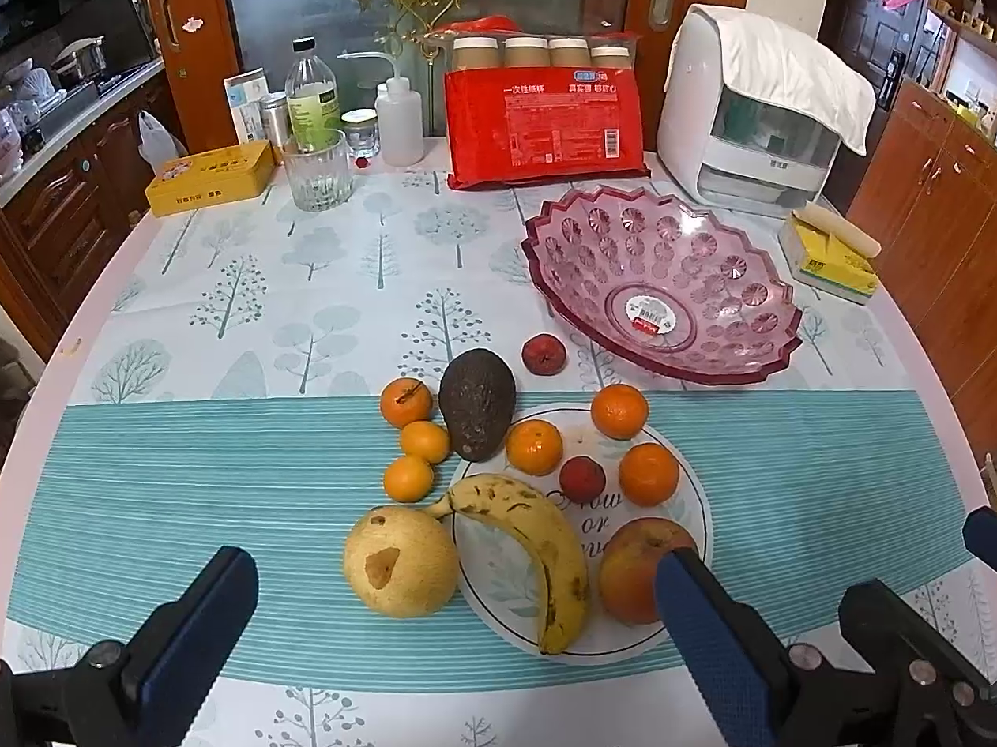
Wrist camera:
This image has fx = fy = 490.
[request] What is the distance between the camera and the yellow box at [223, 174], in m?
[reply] 0.559 metres.
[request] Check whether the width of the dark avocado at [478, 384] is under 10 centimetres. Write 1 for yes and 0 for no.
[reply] 1
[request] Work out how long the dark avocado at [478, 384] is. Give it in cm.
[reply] 8.1 centimetres.
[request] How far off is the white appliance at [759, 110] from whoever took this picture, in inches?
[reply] 17.7 inches.
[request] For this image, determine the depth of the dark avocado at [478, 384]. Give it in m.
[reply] 0.341 metres.
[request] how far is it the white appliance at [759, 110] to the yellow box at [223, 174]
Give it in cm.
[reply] 73.1 centimetres.
